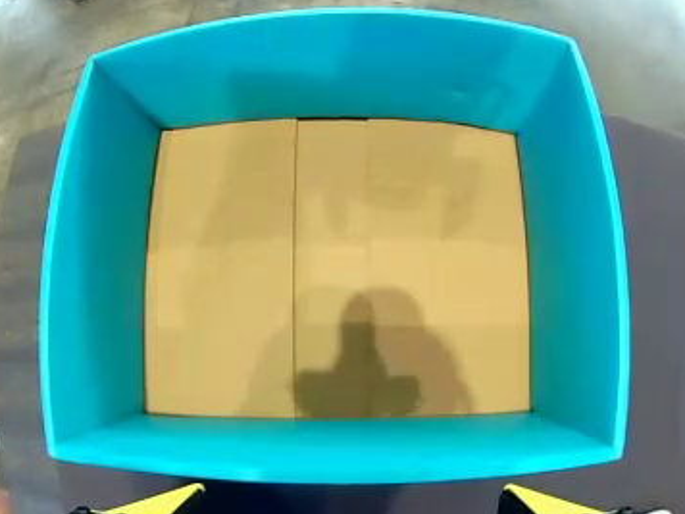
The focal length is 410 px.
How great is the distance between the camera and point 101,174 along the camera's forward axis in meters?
0.283

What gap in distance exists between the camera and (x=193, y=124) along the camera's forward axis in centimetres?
37.7

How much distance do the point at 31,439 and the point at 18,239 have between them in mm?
234

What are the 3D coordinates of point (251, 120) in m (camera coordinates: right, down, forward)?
(-0.089, -0.137, 0.380)

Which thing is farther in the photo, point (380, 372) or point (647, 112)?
point (647, 112)

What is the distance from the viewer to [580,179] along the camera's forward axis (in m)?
0.254

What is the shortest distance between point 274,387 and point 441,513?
190 millimetres

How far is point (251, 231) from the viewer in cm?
35.7

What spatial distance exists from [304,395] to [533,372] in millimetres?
203

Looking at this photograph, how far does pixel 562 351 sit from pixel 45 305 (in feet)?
1.224

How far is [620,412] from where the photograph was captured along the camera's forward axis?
19.1cm

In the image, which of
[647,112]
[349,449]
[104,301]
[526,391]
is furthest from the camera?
[647,112]

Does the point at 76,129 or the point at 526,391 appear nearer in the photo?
the point at 76,129

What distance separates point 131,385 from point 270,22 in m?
0.312

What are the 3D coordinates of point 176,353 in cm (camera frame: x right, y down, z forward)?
(-15.1, 8.1, 33.7)

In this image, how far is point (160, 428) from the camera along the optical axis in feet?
0.896

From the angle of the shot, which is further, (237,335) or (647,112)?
(647,112)

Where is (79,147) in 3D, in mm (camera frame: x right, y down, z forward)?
(-194, -92, 253)

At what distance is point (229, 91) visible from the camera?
0.330m

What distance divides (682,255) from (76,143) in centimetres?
59.2

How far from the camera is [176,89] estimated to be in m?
0.318

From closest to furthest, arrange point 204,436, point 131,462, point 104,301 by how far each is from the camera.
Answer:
point 131,462 < point 204,436 < point 104,301

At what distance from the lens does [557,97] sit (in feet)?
0.908
